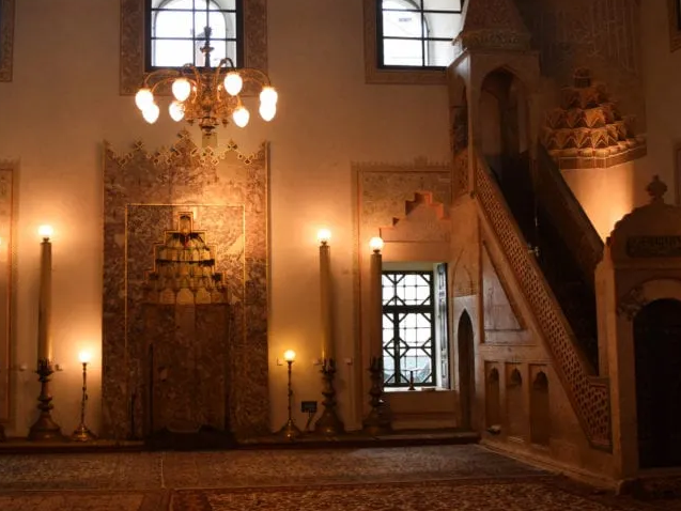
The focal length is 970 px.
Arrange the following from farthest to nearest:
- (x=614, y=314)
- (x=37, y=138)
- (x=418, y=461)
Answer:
(x=37, y=138), (x=418, y=461), (x=614, y=314)

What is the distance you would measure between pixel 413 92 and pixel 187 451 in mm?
4507

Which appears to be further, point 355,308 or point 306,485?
point 355,308

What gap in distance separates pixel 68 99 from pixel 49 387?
2.97 m

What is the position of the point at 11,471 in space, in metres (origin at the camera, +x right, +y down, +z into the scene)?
(-2.63, 1.73, 7.67)

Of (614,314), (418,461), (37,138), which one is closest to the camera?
(614,314)

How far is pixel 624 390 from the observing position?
672 cm

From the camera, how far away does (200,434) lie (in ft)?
30.6

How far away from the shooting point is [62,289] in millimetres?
9778

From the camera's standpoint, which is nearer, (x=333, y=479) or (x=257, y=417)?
(x=333, y=479)

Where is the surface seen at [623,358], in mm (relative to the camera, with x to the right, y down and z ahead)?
(1931, 702, 6730)

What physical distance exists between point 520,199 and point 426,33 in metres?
2.39

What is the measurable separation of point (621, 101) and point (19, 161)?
628 centimetres

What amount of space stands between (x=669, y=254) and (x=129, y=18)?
6.15 metres

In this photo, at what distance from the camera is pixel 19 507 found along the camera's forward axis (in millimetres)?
6062

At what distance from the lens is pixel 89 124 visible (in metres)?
9.98

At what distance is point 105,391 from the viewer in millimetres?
9721

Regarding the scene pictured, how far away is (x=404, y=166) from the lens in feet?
34.3

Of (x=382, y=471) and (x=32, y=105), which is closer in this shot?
(x=382, y=471)

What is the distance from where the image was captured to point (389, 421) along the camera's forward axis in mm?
9957

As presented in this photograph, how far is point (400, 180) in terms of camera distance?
34.3ft

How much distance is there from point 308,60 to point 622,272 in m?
4.84

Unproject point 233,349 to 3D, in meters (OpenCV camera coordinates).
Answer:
(-1.10, 0.96, 9.97)
